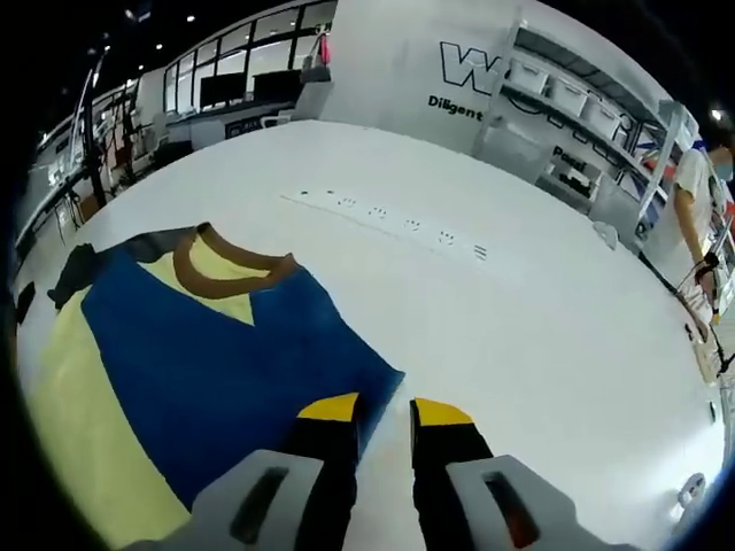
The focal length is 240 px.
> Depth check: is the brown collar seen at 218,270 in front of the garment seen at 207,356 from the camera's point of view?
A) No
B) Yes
A
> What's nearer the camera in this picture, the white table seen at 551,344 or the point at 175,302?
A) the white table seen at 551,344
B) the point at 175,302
B
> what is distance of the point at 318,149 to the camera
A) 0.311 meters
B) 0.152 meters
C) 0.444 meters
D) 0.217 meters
C
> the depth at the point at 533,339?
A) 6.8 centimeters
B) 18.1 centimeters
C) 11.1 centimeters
B
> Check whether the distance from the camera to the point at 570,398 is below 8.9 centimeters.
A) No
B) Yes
A
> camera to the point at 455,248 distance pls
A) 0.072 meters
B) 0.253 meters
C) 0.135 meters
B
